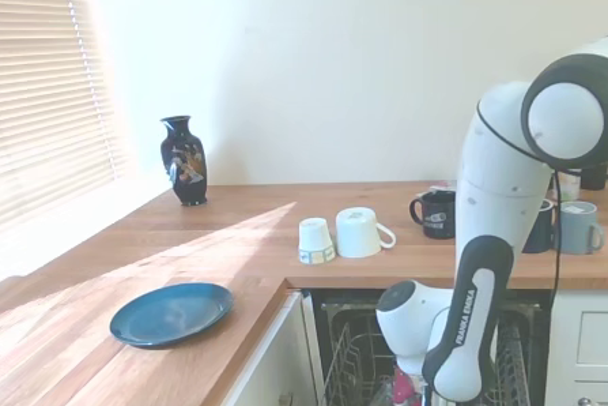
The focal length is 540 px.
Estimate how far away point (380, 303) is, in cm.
82.4
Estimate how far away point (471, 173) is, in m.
0.663
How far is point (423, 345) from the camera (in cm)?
81.8
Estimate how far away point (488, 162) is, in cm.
63.0
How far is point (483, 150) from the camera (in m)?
0.631
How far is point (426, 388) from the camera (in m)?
0.854
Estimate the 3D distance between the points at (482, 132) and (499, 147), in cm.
3.1
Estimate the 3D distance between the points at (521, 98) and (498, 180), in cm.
9.5
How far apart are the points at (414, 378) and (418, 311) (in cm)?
12.3
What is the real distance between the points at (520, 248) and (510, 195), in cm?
6.8
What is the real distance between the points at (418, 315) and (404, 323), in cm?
2.4
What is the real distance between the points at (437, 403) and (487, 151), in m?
0.418
